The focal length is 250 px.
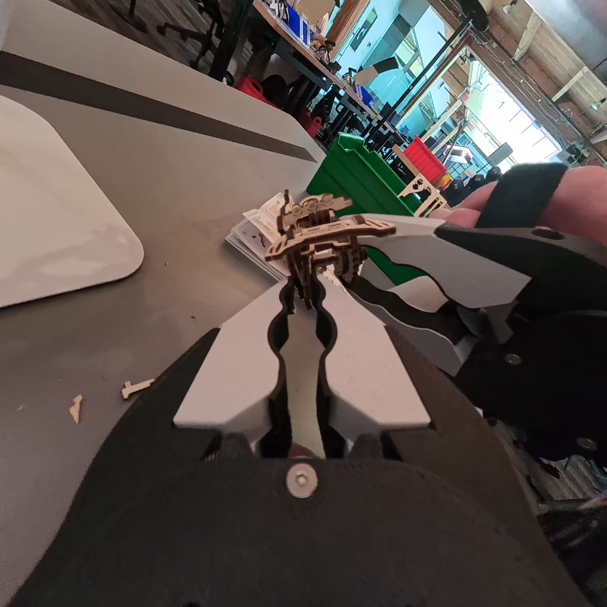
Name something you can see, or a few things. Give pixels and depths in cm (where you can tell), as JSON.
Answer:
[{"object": "green bin", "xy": [354, 177], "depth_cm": 40.9}, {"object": "white board", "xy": [49, 213], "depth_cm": 15.9}, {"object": "instruction booklet", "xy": [253, 229]}, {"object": "wooden model", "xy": [325, 229], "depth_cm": 12.2}, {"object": "grey table", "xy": [131, 312], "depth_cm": 16.0}, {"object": "wooden gear", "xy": [350, 262], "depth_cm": 15.8}]

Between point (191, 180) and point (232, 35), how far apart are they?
2.092 m

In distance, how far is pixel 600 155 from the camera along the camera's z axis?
190.64 inches

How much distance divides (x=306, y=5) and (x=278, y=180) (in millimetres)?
2493

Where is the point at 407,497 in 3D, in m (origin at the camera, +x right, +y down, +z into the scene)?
(0.019, 0.036, 0.047)

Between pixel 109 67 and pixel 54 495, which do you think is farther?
pixel 109 67

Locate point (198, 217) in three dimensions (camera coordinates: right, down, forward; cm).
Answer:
(-10.2, -8.3, 24.5)

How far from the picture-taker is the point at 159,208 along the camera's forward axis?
0.727 ft

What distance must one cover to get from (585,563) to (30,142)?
12.71 inches

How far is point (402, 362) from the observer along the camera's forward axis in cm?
8.0

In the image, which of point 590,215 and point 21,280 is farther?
point 21,280

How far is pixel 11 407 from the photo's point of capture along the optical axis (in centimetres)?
10.8

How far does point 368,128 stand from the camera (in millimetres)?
4011

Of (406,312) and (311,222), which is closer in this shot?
(311,222)

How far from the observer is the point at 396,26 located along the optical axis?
491.0 centimetres

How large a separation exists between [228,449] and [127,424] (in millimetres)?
27

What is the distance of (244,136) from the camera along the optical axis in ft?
1.380

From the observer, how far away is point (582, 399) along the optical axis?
99mm
